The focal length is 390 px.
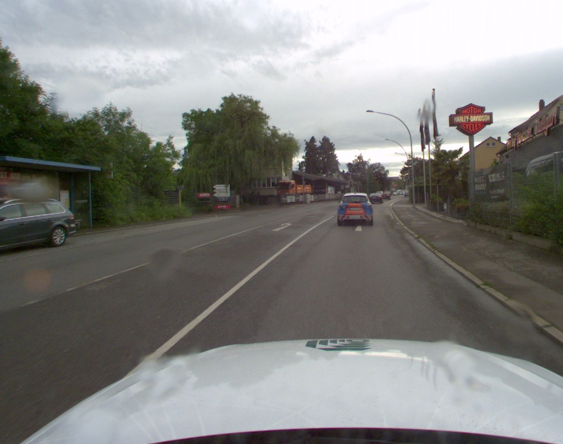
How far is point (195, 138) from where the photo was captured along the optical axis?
165 feet

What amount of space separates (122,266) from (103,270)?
0.44 m

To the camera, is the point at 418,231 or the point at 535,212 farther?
the point at 418,231

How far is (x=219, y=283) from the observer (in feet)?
22.3

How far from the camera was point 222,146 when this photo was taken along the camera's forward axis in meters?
47.1

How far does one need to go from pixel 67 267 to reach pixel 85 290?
8.55 ft

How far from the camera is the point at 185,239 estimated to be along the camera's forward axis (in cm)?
1369

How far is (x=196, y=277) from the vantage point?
23.7ft

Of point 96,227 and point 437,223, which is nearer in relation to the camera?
point 437,223

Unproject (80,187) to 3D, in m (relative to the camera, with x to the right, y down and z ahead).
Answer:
(-9.34, -1.69, 19.82)

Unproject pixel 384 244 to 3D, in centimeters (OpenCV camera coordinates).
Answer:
(297, 64, 1085)

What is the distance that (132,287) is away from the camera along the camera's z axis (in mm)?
6619

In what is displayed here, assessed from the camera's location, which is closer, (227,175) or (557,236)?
(557,236)

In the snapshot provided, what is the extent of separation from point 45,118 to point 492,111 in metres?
19.8

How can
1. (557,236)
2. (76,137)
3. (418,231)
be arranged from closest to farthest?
(557,236)
(418,231)
(76,137)

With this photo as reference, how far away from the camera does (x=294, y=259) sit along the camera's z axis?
347 inches

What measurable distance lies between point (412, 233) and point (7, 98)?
16687mm

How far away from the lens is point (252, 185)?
216ft

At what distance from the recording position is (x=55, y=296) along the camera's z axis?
20.8ft

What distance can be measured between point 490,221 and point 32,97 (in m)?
18.7

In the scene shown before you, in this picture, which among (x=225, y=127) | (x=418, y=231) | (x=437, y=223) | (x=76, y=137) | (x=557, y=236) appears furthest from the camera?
(x=225, y=127)

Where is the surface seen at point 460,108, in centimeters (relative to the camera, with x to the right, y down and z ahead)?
(820, -510, 1645)

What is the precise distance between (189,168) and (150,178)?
17.0 metres
